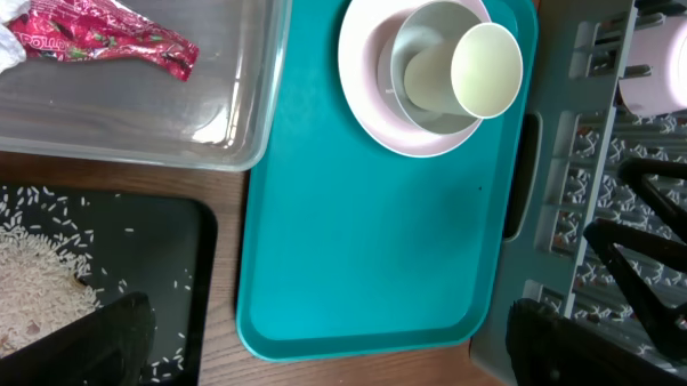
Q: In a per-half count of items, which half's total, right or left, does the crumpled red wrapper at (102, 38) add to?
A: left
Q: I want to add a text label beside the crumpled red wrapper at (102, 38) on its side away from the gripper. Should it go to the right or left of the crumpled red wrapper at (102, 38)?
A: left
